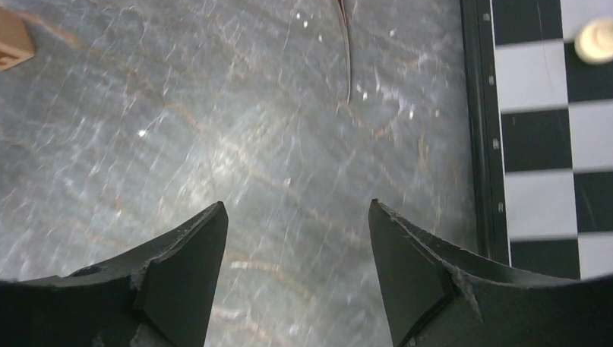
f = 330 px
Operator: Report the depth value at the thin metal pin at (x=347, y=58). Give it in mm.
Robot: 209mm.
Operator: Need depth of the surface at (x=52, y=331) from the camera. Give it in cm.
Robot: 4.8cm.
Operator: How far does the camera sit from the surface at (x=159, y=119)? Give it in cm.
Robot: 22.1cm.
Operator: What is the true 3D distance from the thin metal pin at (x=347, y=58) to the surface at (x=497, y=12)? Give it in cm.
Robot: 8.6cm.
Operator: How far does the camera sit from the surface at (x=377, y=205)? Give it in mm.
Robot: 137mm.
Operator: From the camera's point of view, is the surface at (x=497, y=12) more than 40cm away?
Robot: No.
